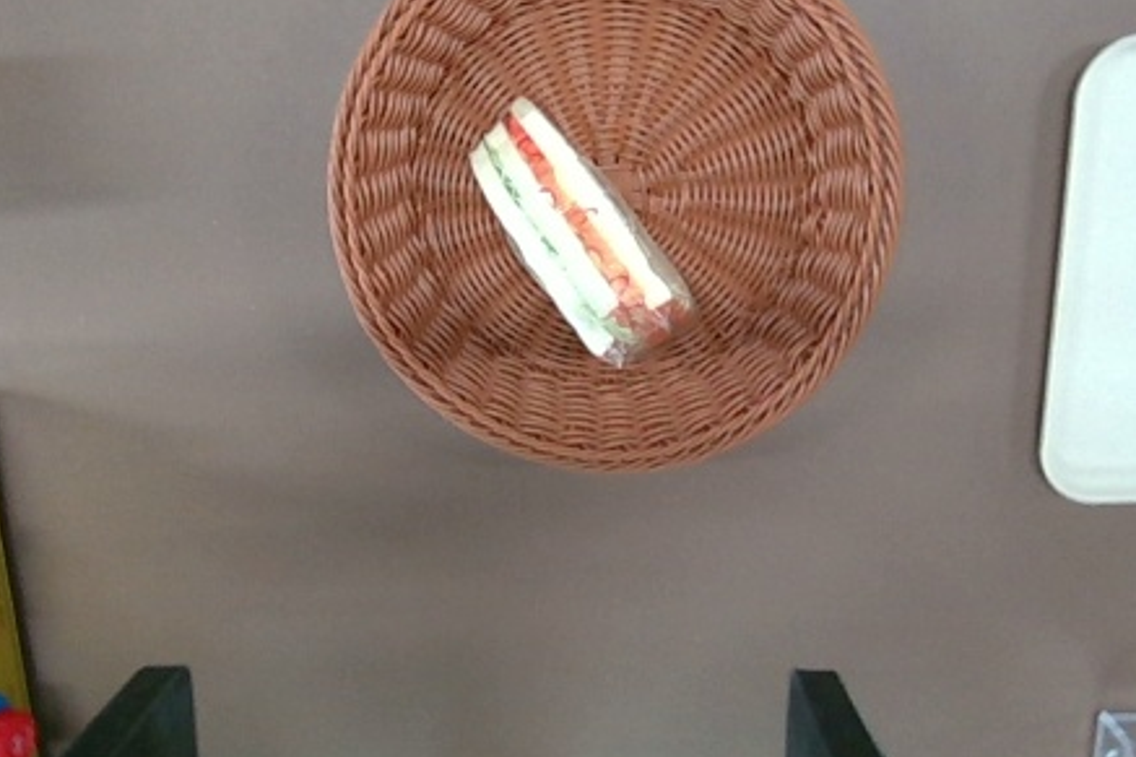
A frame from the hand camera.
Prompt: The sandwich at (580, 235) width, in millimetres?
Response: ~54mm.

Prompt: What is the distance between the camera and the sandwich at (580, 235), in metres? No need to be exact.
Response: ~0.48m.

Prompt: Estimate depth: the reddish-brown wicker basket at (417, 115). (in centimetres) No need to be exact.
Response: ~55cm.

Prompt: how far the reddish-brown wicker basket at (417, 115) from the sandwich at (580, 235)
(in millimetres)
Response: ~131mm.

